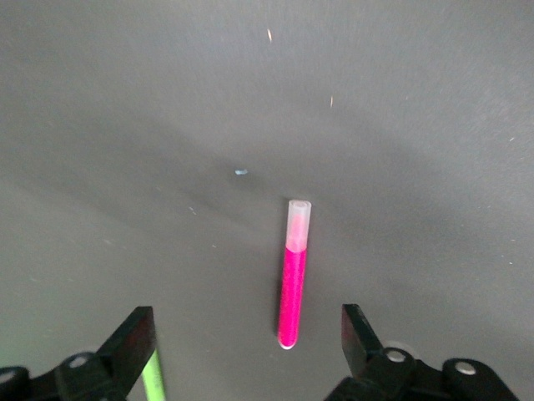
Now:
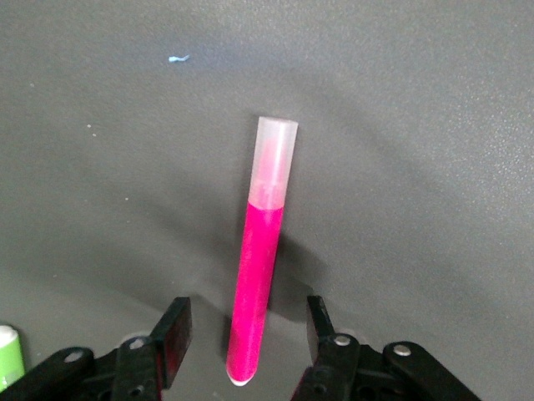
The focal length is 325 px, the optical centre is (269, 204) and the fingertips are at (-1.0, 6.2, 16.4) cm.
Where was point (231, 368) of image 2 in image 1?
[282, 339]
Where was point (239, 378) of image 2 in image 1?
[286, 344]
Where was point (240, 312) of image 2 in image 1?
[284, 310]
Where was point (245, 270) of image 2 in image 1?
[288, 284]
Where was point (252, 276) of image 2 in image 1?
[291, 288]
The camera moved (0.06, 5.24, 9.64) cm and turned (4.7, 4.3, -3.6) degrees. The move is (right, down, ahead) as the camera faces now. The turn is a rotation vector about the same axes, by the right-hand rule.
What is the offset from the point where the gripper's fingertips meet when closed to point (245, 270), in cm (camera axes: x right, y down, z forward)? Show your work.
Same point in image 1: (288, 284)
Lens distortion: small
Corrected for the turn = (288, 284) rotated by (-4.7, -4.3, 3.6) degrees = (258, 313)
Disparity in y = 313 - 270 = 43 px
Pixels from centre = 313 - 204 = 109 px
Depth = (focal length × move down - pixels from centre × move ahead) / disparity = (325 × 5.24 - 109 × 9.64) / 43 = (1703 - 1050.76) / 43 = 652.24 / 43 = 15.2 cm
Right of the camera = (x - centre x) × depth / focal length = (245 - 269) × 15.2 / 325 = -1.1 cm
Down from the camera = (y - centre y) × depth / focal length = (270 - 204) × 15.2 / 325 = 3.1 cm
From the fingertips = (right, down, depth) - fingertips = (-1.1, 3.1, 15.2) - (-1.0, 6.2, 16.4) = (-0.1, -3.1, -1.2) cm
Would the fingertips close on that exact spot? no
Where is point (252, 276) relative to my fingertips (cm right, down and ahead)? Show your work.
Same point in image 1: (291, 288)
Lens distortion: small
Corrected for the turn = (291, 288) rotated by (-4.7, -4.3, 3.6) degrees = (261, 317)
Disparity in y = 317 - 276 = 41 px
Pixels from centre = 317 - 204 = 113 px
Depth = (focal length × move down - pixels from centre × move ahead) / disparity = (325 × 5.24 - 113 × 9.64) / 41 = (1703 - 1089.32) / 41 = 613.68 / 41 = 15.0 cm
Right of the camera = (x - centre x) × depth / focal length = (252 - 269) × 15.0 / 325 = -0.8 cm
Down from the camera = (y - centre y) × depth / focal length = (276 - 204) × 15.0 / 325 = 3.3 cm
From the fingertips = (right, down, depth) - fingertips = (-0.8, 3.3, 15.0) - (-1.0, 6.2, 16.4) = (0.2, -2.9, -1.4) cm
Would the fingertips close on that exact spot? no
